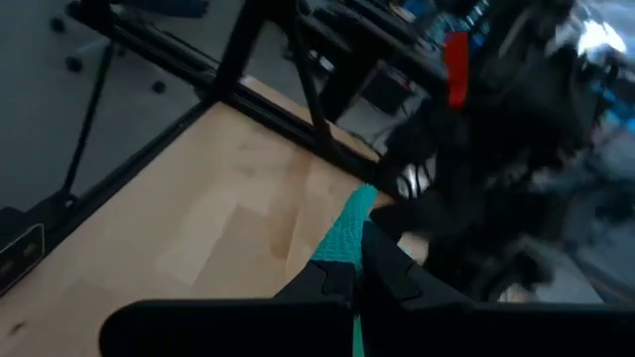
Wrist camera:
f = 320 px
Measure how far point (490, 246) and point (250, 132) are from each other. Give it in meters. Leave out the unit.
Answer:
0.439
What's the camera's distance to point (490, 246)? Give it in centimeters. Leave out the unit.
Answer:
25.2
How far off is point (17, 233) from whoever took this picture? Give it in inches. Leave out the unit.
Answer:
8.7
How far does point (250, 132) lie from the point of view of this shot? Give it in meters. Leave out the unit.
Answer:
0.579
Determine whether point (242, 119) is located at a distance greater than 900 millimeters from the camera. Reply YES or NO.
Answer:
NO
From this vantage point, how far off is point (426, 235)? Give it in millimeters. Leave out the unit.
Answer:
238
